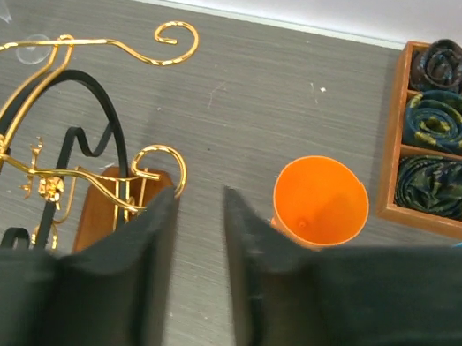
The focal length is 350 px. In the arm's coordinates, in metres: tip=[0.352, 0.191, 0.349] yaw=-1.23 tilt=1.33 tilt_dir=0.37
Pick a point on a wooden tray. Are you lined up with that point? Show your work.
Wooden tray: at (460, 229)
Spot straight below the gripper: (232, 281)
Offset right in the picture ≈ 0.269 m
Offset up in the picture ≈ 0.047 m
Picture right, in the arm's axes = (cos(yaw), sin(yaw)) = (cos(-1.23), sin(-1.23)) = (0.334, -0.942)
Picture up, in the arm's axes = (-sin(yaw), cos(yaw)) = (0.942, 0.334)
Move = offset right × picture right + offset up × picture up = 0.269 × (0.334, -0.942) + 0.047 × (0.942, 0.334) = (0.134, -0.238) m
New position = tip + move = (0.352, 0.191) + (0.134, -0.238) = (0.486, -0.047) m
Length of the move = √(0.134² + (-0.238)²) = 0.273 m
Lined up (within 0.02 m)? 0.273 ≥ 0.02, so no
